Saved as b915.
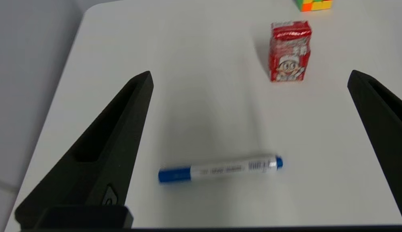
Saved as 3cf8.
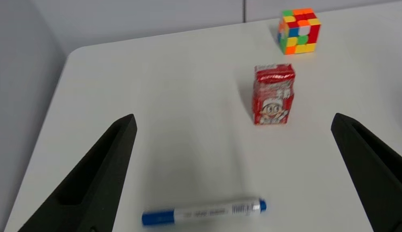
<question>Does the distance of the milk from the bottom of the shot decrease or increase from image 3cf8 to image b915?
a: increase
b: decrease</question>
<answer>a: increase</answer>
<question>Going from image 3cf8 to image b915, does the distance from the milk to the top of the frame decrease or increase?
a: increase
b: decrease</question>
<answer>b: decrease</answer>
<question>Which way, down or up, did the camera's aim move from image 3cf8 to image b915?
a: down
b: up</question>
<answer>a: down</answer>
